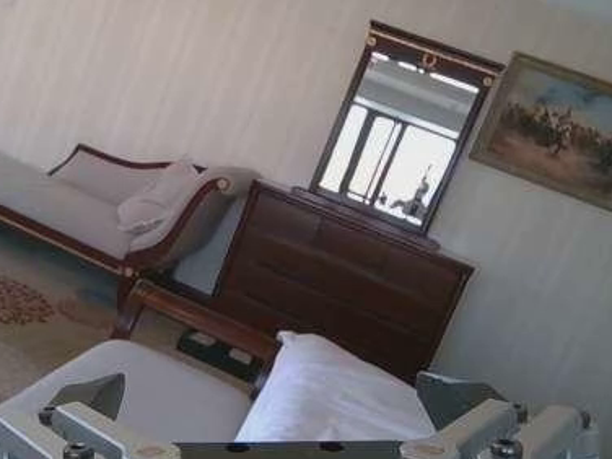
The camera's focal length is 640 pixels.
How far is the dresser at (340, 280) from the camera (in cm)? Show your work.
True size: about 115.0 cm
Edges: (231, 241), (449, 320)
Apparent size = sqrt((449 - 231)^2 + (320 - 241)^2) = 232 px
Depth = focal length * true size / apparent size = 640 * 115.0 / 232 = 317.2 cm
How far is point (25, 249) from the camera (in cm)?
366.2
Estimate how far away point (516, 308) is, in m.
3.513
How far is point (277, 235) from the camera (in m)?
3.279
